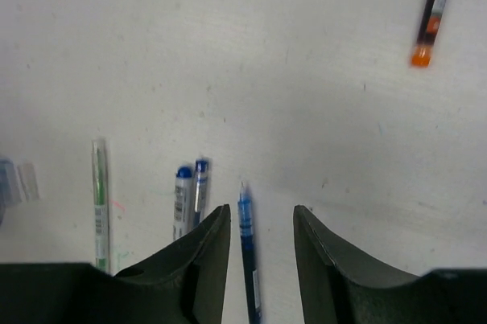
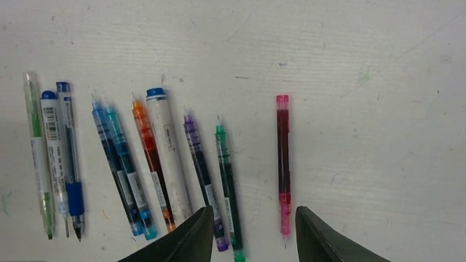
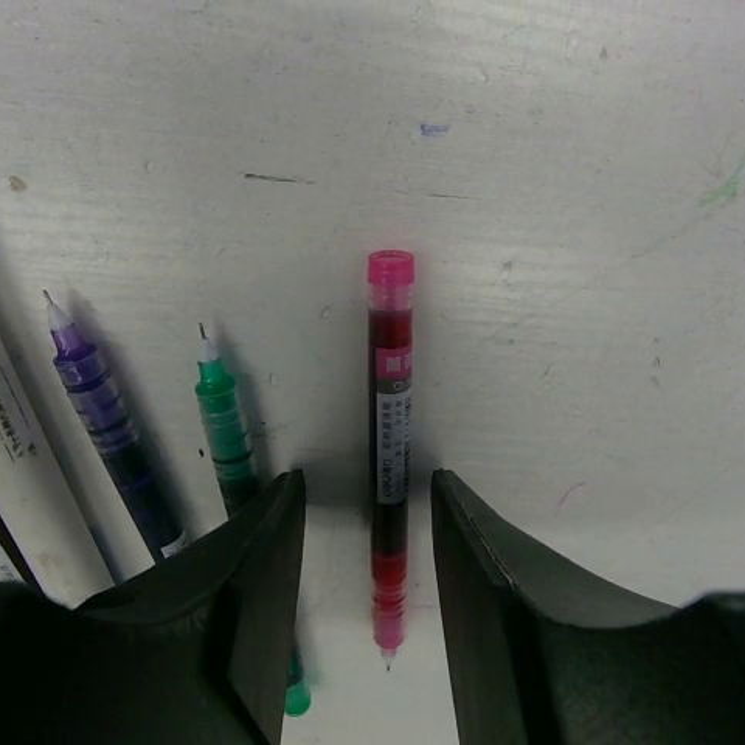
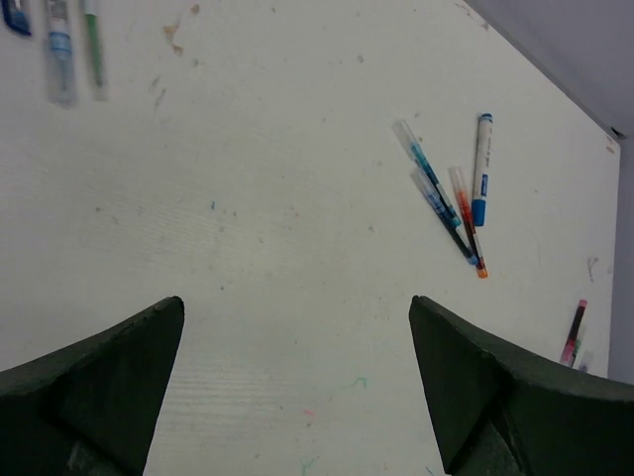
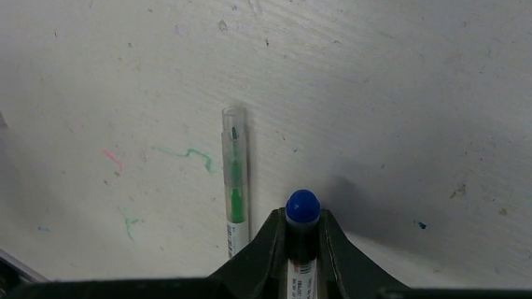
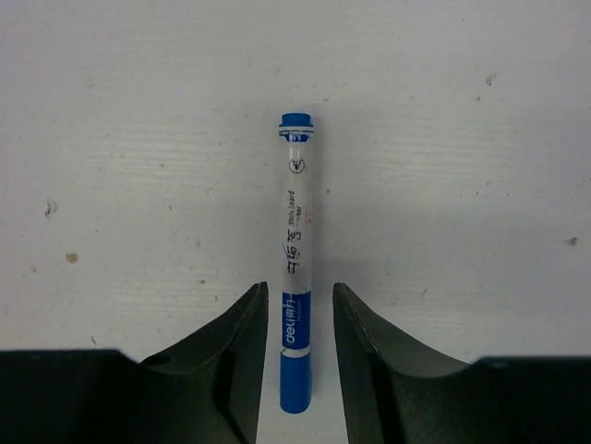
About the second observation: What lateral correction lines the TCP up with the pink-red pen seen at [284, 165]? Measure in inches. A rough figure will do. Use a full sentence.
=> Lining my fingers up with the pink-red pen seen at [284, 165] takes a sideways move of 1 inch right.
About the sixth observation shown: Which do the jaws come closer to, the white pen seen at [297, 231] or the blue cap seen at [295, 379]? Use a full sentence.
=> Considering the white pen seen at [297, 231] and the blue cap seen at [295, 379], the one nearest the gripper tips turns out to be the white pen.
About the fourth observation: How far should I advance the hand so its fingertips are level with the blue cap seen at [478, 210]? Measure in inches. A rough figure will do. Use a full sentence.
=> Counting only the direction the gripper points, the blue cap seen at [478, 210] is ahead of the jaw tips by 10 inches.
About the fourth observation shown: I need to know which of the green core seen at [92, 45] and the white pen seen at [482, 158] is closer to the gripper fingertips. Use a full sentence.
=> Between the white pen seen at [482, 158] and the green core seen at [92, 45], the end-of-arm tool is nearest to the green core.
